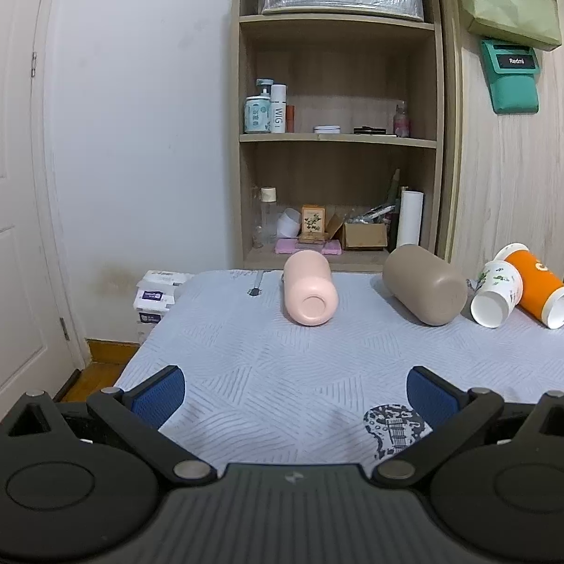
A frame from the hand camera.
If my eyes are on the pink cup at 312,299 and I'm where the camera is, should I glance left or right to spot the white cup at 501,285?
Answer:
right
Switching this landscape shot to portrait by rotating it 90 degrees to the left, is the orange paper cup at 547,299 below or above the taupe cup at 431,289?
Answer:
above
If someone behind the camera can't find the white cup at 501,285, should I say check to the left or right of the pink cup at 312,299?
Answer:
right
If the robot visits the taupe cup at 431,289 first and then the orange paper cup at 547,299, which way does it travel between them, right or left?
Answer:
right
